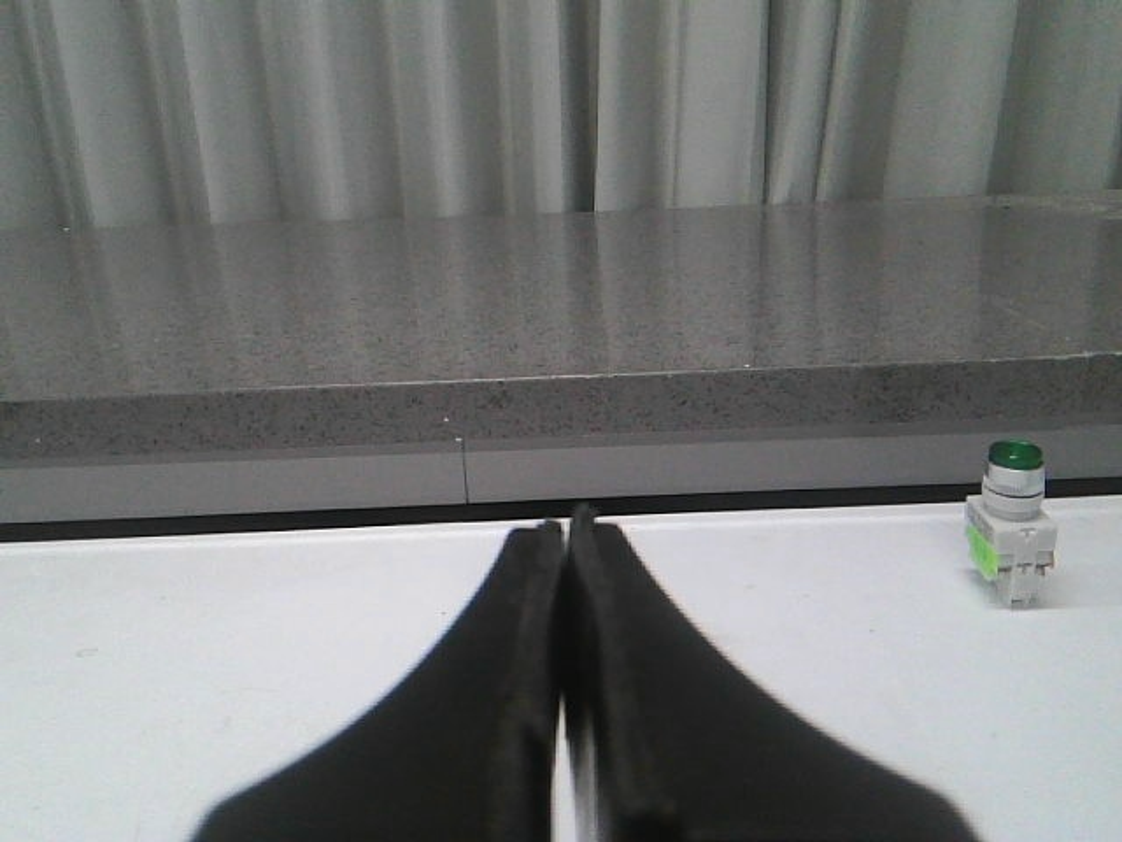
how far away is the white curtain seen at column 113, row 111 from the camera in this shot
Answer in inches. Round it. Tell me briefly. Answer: Depth: 42 inches.
